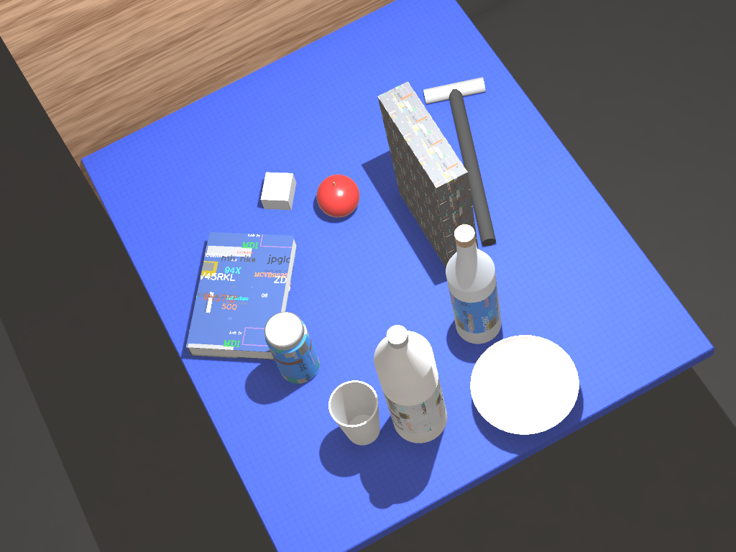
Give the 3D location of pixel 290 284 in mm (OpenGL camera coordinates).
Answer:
(-134, -14, -2346)

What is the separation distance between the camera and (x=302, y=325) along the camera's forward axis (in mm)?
2143

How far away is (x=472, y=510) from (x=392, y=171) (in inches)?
30.38

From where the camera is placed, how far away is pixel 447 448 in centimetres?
216.5

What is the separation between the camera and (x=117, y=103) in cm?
246.4

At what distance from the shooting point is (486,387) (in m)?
2.19

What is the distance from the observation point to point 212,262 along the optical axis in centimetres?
235.0

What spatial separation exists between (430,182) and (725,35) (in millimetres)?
1457

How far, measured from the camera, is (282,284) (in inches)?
90.94

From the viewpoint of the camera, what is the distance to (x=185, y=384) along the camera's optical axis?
3.00 m

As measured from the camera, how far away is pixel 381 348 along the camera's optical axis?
1976 mm

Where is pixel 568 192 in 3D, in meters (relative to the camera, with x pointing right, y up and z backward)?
(0.347, 0.145, -2.356)

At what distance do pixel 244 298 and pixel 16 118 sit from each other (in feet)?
4.51

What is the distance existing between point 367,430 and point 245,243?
0.43m

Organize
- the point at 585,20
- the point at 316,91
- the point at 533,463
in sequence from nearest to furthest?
the point at 316,91, the point at 533,463, the point at 585,20

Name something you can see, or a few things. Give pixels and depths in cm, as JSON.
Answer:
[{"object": "bowl", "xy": [524, 384], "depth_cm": 219.4}, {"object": "cup", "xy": [356, 410], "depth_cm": 219.6}]

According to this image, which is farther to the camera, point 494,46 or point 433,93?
point 494,46

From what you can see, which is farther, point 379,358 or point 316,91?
point 316,91
